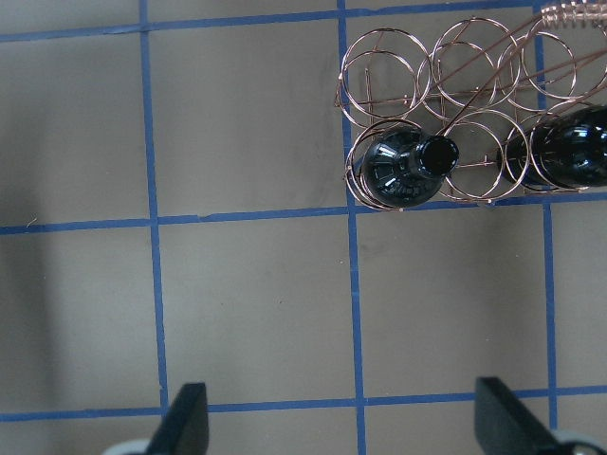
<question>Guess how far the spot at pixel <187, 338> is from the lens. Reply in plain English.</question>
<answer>From where the picture was taken, the spot at pixel <187, 338> is about 21.6 in away.</answer>
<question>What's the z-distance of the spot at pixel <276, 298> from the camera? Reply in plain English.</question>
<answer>The spot at pixel <276, 298> has a depth from the camera of 21.5 in.</answer>
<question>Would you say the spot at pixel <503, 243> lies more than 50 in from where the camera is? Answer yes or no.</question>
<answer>no</answer>
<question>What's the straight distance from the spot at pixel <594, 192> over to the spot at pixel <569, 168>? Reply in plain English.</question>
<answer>In the real scene, the spot at pixel <594, 192> and the spot at pixel <569, 168> are separated by 7.5 in, point to point.</answer>
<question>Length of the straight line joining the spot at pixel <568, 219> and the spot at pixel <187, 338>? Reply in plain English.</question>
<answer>The spot at pixel <187, 338> lies at a distance from the spot at pixel <568, 219> of about 19.5 in.</answer>
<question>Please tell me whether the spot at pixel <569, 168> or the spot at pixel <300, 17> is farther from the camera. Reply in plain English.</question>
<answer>Of the two, the spot at pixel <569, 168> and the spot at pixel <300, 17>, the farther is the spot at pixel <300, 17>.</answer>
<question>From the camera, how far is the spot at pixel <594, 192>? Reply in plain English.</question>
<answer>Relative to the camera, the spot at pixel <594, 192> sits at a depth of 21.0 in.</answer>
